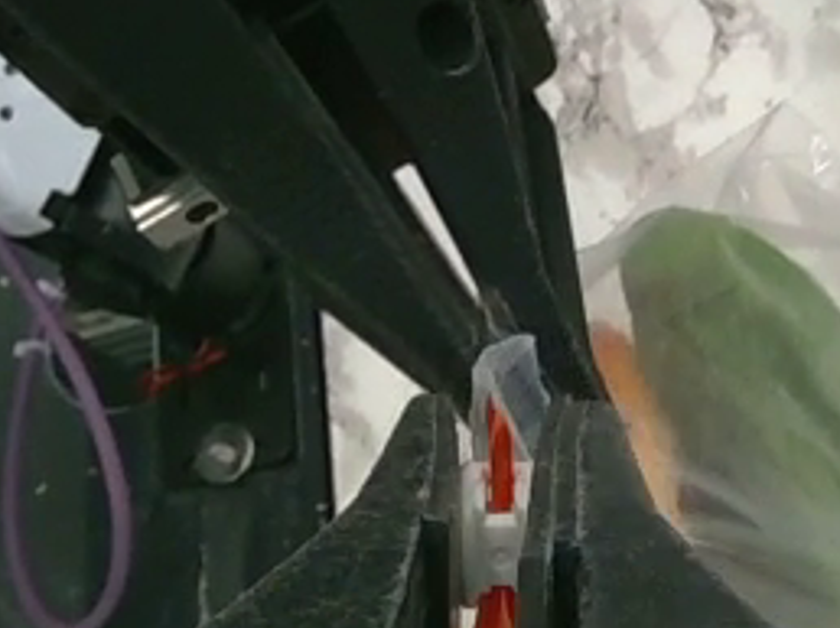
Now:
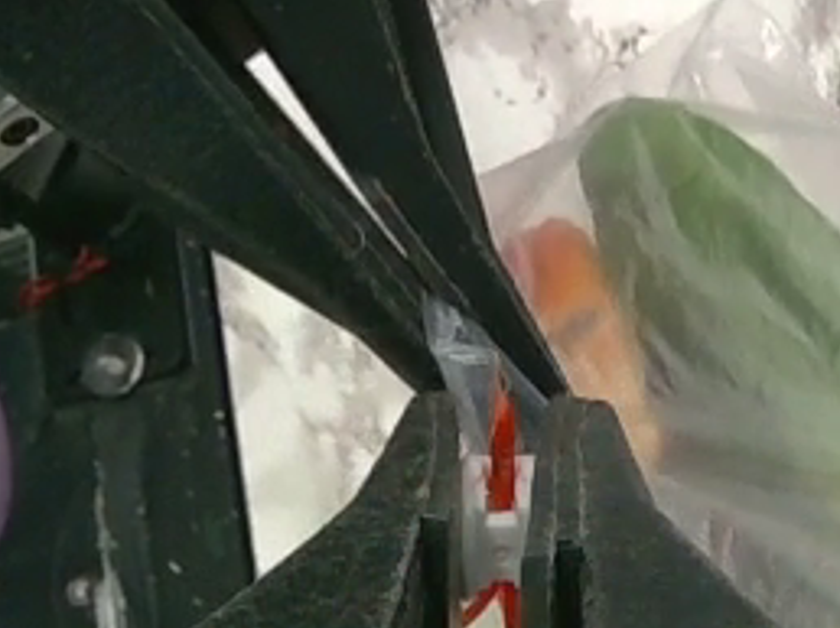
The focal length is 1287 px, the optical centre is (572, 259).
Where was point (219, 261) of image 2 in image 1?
[335, 357]
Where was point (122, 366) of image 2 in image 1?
[232, 454]
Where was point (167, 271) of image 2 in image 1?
[281, 367]
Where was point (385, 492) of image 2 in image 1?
on the gripper
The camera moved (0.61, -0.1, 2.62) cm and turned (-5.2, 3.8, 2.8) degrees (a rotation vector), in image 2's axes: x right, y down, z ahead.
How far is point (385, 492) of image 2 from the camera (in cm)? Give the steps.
Match in image 1: it moves with the camera, so can't triangulate
Depth by eye: about 10.9 cm
